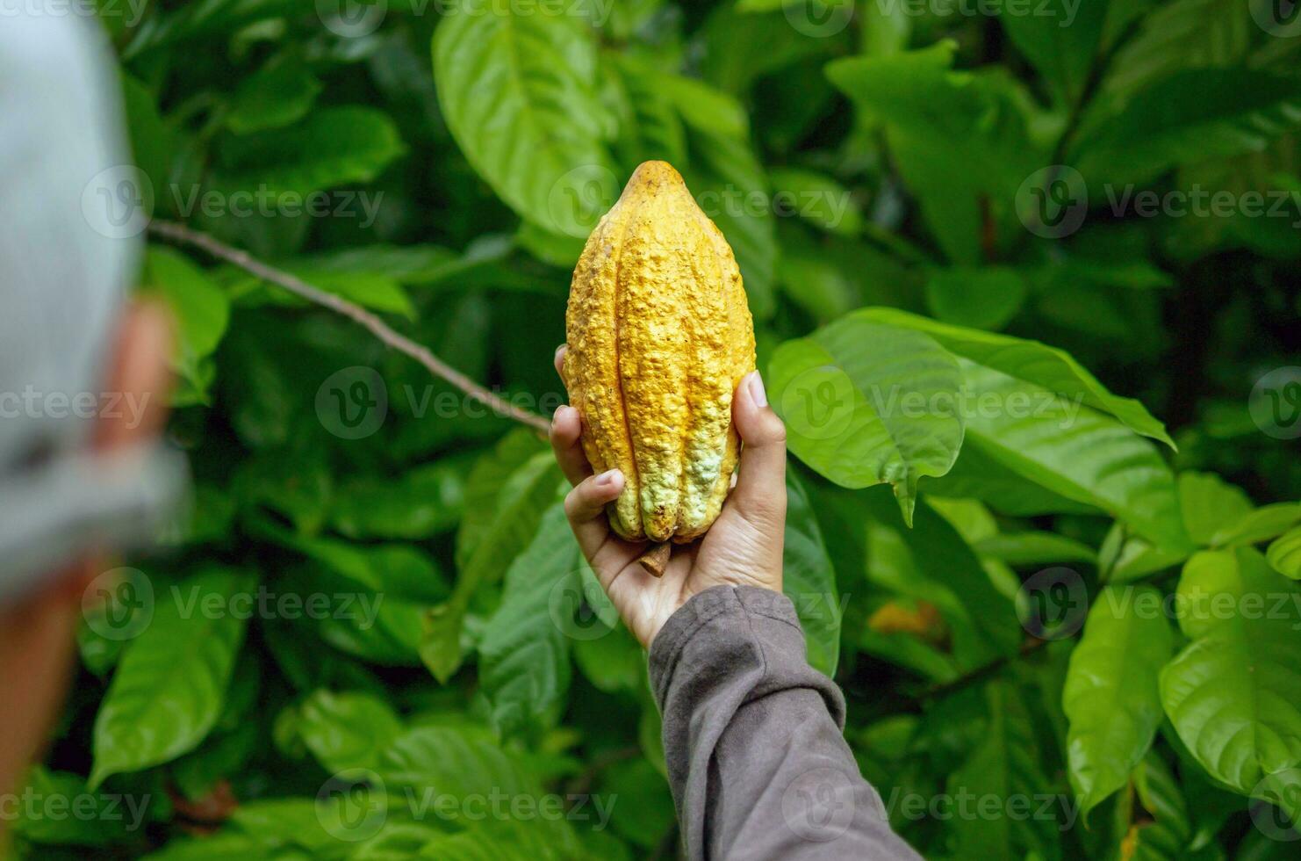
| distance from camera to the green leaf at (1031, 367) | 26 inches |
| width (the yellow cacao pod) | 3 inches |
| camera-to-tree twig at (348, 312) distance | 32 inches |
| the yellow cacao pod size along longest axis | 7 inches |
